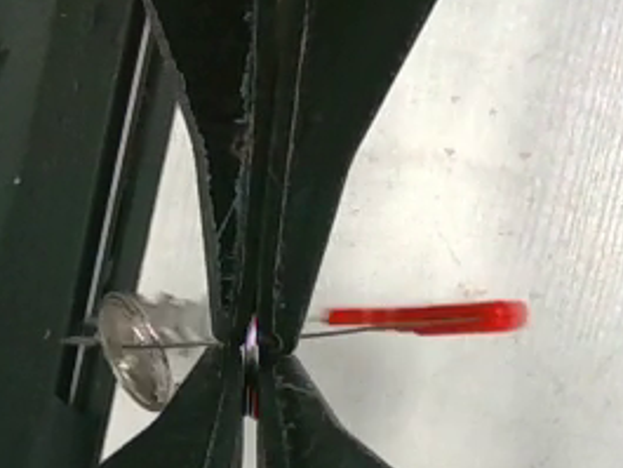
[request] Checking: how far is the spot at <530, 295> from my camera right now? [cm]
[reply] 33.9 centimeters, roughly.
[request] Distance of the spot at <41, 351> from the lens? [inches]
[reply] Close to 14.7 inches.
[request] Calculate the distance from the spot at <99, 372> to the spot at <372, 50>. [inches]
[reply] approx 11.6 inches
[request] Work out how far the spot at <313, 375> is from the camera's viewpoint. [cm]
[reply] Looks like 35.2 centimeters.
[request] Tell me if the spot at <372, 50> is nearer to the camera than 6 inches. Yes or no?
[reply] yes
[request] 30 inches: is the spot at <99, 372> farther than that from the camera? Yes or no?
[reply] no
